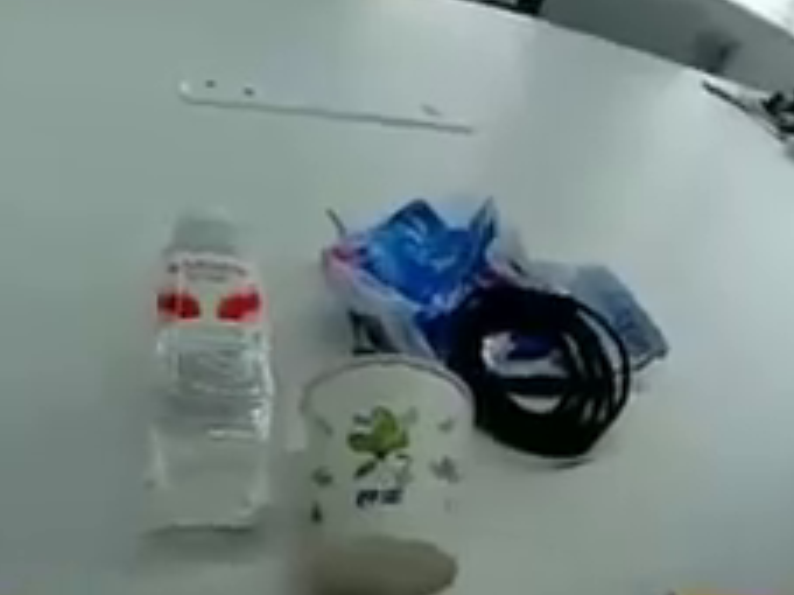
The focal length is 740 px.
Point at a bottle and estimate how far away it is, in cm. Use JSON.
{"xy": [211, 376], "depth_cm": 28.8}
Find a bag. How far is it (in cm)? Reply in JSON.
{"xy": [431, 253], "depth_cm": 43.2}
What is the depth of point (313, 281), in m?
0.44
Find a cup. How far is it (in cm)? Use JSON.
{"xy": [386, 470], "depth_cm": 26.3}
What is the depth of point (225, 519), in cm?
28.2
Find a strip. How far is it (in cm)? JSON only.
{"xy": [320, 99], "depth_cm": 67.9}
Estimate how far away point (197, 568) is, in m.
0.27
